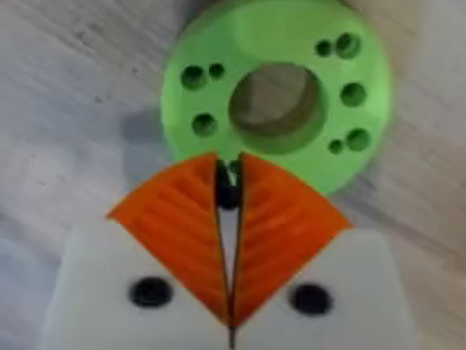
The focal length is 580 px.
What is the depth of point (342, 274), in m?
0.15
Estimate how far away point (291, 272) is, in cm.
15.3
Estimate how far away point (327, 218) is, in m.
0.17
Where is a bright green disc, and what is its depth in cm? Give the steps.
Location: (275, 26)
Endpoints: (170, 58), (389, 108)
Size in pixels = √((389 - 170)² + (108 - 58)²) = 225 px
Actual size ≈ 8.5 cm
Distance from the camera = focal length · actual size / size in pixels = 580 · 8.5 / 225 = 21.9 cm
